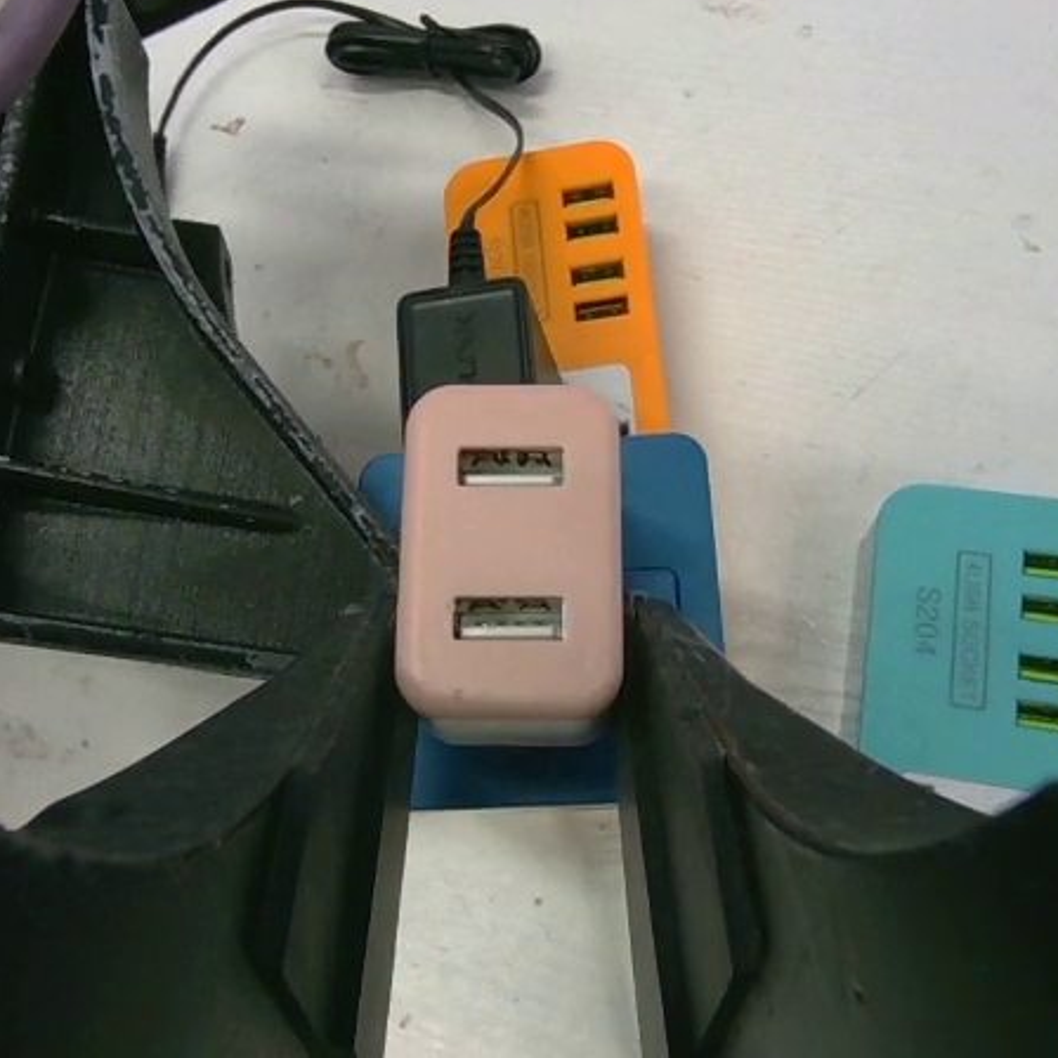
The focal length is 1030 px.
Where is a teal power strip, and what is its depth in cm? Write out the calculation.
Location: (985, 709)
Opposite edges: (984, 782), (1002, 495)
Apparent size = sqrt((1002 - 984)**2 + (782 - 495)**2) = 288 px
Actual size ~ 6.0 cm
Depth = focal length * actual size / apparent size = 1030 * 6.0 / 288 = 21.5 cm
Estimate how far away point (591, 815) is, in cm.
24.1
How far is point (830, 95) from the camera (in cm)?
29.1
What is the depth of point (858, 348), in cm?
26.6
